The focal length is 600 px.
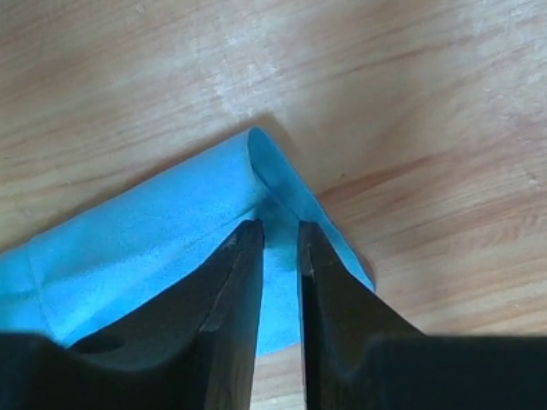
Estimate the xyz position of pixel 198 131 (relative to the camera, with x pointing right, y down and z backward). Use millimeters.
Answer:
(-18, -18, -144)

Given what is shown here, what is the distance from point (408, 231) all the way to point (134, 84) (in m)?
0.075

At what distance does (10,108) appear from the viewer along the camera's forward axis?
0.500ft

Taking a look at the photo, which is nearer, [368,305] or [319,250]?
[368,305]

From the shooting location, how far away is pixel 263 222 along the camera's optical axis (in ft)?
0.496

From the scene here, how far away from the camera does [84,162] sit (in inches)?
6.14

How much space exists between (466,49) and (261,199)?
0.060 m

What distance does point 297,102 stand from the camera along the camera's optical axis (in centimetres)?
13.5

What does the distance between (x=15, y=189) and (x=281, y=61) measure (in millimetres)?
85

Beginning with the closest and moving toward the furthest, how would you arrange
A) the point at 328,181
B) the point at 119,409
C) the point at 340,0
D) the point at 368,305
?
the point at 119,409, the point at 368,305, the point at 340,0, the point at 328,181

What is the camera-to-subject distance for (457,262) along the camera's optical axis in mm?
147

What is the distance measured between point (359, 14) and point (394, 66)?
0.044 feet

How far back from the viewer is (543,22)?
0.114 m

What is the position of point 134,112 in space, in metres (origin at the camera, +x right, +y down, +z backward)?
(-0.034, -0.023, -0.145)

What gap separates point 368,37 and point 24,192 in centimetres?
10.3

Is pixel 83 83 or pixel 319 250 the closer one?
pixel 319 250

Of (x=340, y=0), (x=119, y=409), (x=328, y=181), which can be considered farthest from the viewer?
(x=328, y=181)

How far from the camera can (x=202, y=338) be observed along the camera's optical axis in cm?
8.0

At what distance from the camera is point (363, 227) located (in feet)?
0.486

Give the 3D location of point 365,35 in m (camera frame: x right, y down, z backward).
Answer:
(0.020, -0.036, -0.124)

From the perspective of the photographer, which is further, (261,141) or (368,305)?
(261,141)

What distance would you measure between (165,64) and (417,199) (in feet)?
0.221

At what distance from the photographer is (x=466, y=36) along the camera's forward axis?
0.119 metres
